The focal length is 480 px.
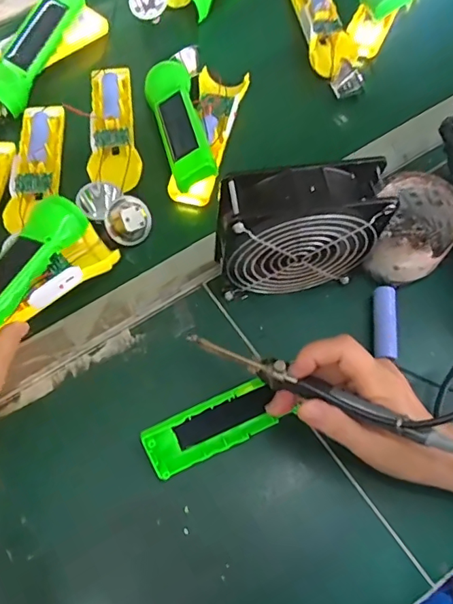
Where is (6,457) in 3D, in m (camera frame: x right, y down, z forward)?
(-0.177, 0.125, 0.359)

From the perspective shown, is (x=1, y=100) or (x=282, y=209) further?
(x=1, y=100)

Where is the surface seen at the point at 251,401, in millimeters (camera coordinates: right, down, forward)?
(19, 81, 381)

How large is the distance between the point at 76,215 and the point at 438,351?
0.33 meters

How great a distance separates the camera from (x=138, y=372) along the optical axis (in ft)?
1.33

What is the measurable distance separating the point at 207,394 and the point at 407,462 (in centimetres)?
16.5

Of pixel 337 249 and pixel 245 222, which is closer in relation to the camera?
pixel 245 222

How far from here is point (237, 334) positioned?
42.0cm

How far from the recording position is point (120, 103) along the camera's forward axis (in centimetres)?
51.7

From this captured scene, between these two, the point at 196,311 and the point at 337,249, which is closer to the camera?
the point at 337,249

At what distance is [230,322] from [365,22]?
0.40m

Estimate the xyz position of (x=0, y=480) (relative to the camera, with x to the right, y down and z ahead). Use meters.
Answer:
(-0.178, 0.140, 0.349)

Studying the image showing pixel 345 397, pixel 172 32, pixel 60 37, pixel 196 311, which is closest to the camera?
pixel 345 397

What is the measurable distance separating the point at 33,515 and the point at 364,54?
573mm

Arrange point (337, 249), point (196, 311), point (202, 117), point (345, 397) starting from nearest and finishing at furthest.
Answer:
1. point (345, 397)
2. point (337, 249)
3. point (196, 311)
4. point (202, 117)

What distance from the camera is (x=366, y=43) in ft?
1.97

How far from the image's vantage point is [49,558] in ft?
1.09

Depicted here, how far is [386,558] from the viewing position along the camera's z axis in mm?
347

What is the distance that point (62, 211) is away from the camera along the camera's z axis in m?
0.41

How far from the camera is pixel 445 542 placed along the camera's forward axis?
35.4cm

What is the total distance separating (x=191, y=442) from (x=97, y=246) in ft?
0.65

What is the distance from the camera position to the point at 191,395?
410mm

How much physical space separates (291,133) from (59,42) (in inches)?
11.04
